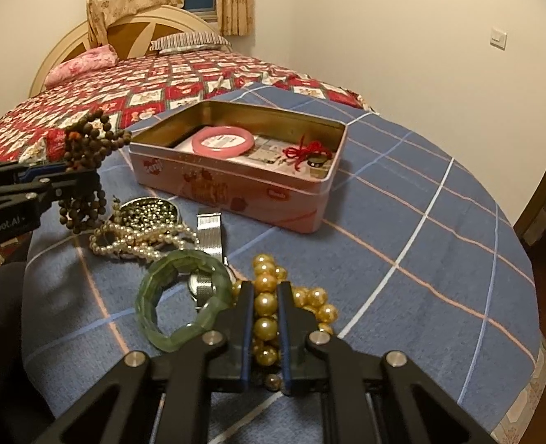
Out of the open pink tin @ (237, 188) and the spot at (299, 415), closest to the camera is the spot at (299, 415).
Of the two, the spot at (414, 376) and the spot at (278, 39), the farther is the spot at (278, 39).
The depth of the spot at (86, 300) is 12.8 cm.
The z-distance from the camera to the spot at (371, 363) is 6.3 cm.
